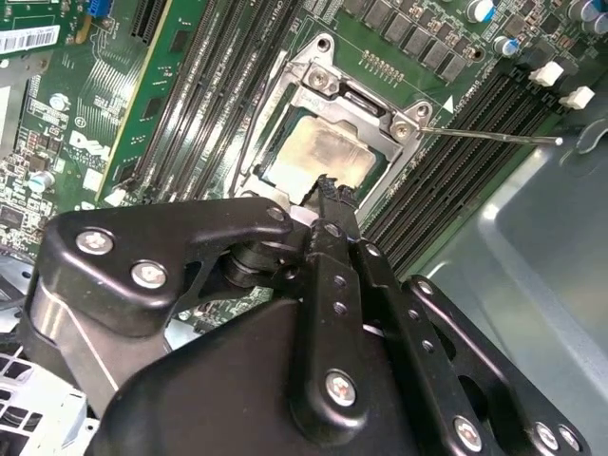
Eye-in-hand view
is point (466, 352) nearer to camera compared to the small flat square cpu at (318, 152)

Yep

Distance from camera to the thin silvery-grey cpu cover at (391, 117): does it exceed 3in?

Yep

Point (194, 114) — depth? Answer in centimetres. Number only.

17.5

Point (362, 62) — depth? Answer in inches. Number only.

6.6

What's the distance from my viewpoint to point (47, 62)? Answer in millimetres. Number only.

144

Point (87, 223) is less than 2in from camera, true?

Nope

